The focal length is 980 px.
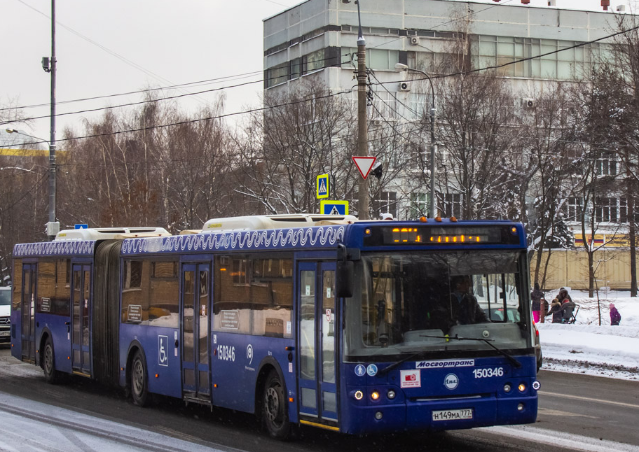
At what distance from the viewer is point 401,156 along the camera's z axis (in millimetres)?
39484

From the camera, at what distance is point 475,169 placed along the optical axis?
39.2m

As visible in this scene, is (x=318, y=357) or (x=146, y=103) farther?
(x=146, y=103)

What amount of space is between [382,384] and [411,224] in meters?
1.64

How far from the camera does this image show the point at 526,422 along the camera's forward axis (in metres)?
9.91

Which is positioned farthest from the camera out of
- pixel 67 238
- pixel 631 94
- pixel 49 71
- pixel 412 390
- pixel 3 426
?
pixel 49 71

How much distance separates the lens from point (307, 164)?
36451 millimetres

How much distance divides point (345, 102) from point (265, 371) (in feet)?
92.3

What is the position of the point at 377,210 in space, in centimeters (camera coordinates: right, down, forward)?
(231, -60, 3916)

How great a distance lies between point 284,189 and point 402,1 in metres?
29.7

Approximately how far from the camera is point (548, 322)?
3045 cm

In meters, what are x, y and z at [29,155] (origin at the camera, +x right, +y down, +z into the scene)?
(-23.29, -5.65, 78.73)

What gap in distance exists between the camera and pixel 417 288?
9629mm

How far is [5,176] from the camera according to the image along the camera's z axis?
6990 cm

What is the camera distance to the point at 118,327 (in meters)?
15.3

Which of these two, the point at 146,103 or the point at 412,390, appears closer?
the point at 412,390

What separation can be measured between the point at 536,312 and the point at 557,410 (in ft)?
59.1

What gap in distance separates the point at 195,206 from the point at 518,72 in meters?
28.4

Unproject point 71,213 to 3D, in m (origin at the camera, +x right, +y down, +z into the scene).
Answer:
(-14.55, -0.72, 57.67)

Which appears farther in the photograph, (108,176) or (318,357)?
(108,176)

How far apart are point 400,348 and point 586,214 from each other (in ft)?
143

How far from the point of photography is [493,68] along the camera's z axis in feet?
132

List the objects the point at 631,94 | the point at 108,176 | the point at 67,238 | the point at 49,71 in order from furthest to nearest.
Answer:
1. the point at 108,176
2. the point at 49,71
3. the point at 631,94
4. the point at 67,238
